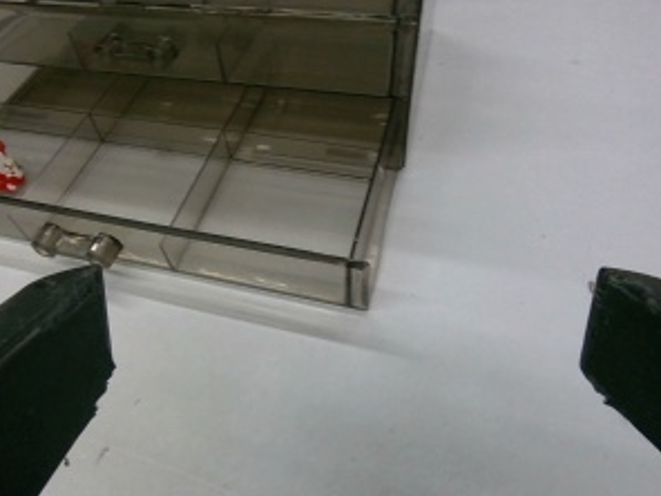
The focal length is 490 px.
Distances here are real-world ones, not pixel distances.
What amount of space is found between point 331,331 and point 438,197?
81 millimetres

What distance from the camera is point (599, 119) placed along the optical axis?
24.7 centimetres

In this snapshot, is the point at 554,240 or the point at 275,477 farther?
the point at 554,240

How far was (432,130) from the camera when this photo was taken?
0.805ft

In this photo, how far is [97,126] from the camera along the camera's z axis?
0.251m

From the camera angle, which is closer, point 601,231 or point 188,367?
point 188,367

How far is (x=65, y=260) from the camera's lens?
199 millimetres

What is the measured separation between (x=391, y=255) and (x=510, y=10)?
8.55 inches

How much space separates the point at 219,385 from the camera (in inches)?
6.52

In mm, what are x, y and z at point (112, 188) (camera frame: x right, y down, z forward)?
(-103, -28, 224)

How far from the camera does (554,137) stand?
0.240m

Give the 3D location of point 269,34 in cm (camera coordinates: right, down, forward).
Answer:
(-2.4, -8.2, 18.5)

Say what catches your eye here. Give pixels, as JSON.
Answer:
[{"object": "smoky clear drawer box", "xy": [197, 39]}]

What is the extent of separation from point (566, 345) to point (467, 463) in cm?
5.6

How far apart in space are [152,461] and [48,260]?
104 mm

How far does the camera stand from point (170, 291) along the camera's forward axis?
0.190 metres

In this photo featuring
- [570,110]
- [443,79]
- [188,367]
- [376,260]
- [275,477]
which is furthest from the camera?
[443,79]

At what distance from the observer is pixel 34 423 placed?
0.200ft
